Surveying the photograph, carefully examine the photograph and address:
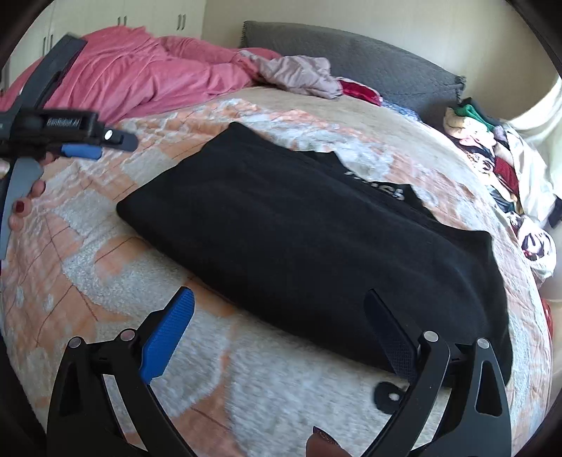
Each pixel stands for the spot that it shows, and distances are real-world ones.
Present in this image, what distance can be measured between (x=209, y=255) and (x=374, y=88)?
1.954 metres

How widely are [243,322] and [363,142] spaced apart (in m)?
0.465

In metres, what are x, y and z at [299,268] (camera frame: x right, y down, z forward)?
(0.013, 0.026, 0.144)

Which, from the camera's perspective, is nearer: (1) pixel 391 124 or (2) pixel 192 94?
(2) pixel 192 94

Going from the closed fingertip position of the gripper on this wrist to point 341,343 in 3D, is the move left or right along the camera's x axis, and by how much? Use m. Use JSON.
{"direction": "right", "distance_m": 0.038}

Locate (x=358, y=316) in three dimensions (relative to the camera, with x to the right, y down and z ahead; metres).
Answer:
(0.052, 0.057, 0.128)

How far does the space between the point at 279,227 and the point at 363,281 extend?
76mm

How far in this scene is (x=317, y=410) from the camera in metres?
0.093

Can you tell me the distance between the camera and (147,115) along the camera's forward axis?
460 millimetres

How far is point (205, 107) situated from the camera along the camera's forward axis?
16.44 inches

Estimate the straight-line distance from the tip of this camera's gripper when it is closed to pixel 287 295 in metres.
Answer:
0.008

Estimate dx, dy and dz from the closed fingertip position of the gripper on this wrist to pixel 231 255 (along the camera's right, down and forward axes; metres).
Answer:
(-0.034, -0.019, 0.016)

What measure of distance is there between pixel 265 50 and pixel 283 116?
951 mm

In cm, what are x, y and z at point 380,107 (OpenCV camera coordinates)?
(68.7, -83.9, 117.8)

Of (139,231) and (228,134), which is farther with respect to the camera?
(228,134)

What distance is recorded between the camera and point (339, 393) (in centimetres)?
10.2

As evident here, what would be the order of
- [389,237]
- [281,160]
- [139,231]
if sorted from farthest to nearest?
[281,160] → [389,237] → [139,231]

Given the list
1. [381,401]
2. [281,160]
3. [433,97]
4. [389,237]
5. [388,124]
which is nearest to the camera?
[381,401]

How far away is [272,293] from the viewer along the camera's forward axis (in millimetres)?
133

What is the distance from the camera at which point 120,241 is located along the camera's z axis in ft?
0.517

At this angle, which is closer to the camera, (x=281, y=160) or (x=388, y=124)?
(x=281, y=160)

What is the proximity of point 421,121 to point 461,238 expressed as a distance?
1.730 metres

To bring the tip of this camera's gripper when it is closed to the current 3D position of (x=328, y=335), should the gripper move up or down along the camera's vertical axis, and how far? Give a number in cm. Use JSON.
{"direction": "down", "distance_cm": 3.0}

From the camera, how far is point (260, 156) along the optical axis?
0.238m

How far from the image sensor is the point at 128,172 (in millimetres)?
236

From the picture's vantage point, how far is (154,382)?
8.6cm

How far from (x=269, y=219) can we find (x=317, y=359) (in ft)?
0.358
